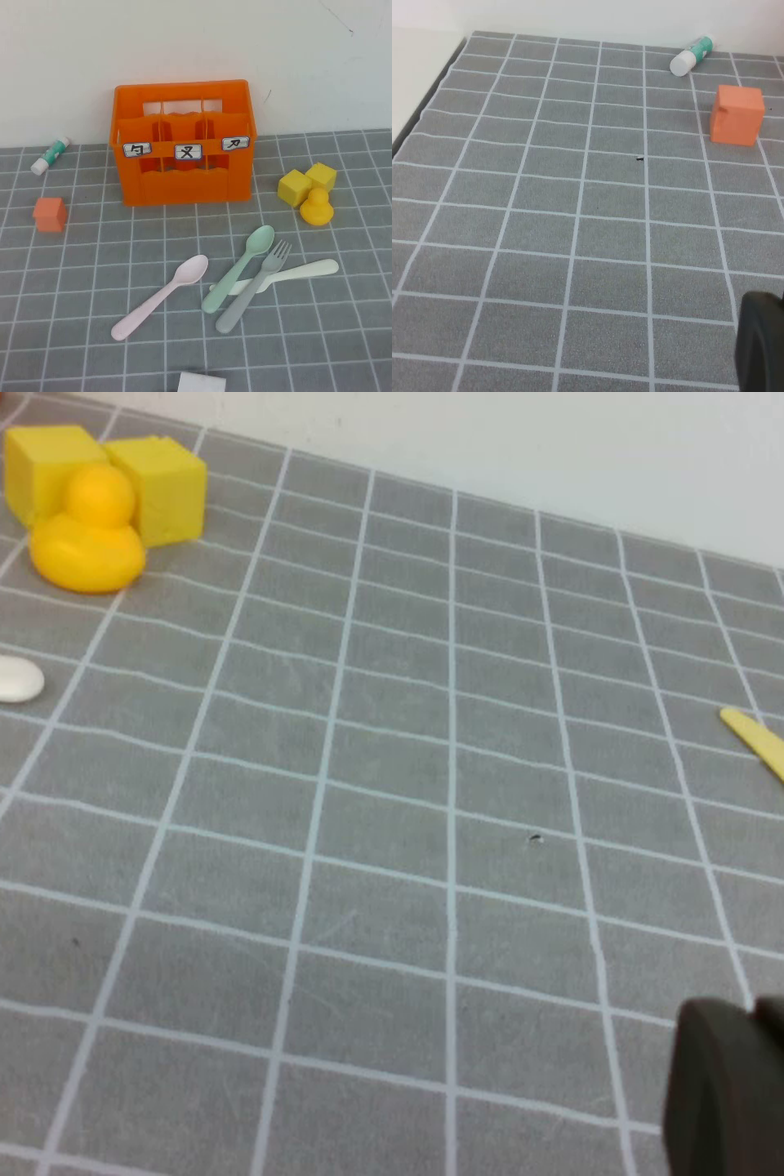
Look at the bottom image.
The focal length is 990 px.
Prompt: Which has the larger distance to the camera, the surface at 299,695 or the surface at 359,524?
Response: That would be the surface at 359,524.

Prompt: Which is the more distant of the surface at 375,1051 and the surface at 70,747?
Response: The surface at 70,747 lies farther out.

Prompt: The surface at 530,703 or the surface at 309,742: which one is farther away from the camera?
Response: The surface at 530,703 lies farther out.

Prompt: Depth of the surface at 724,789 from the viewer in inches? Round it.
Response: The depth is 17 inches.

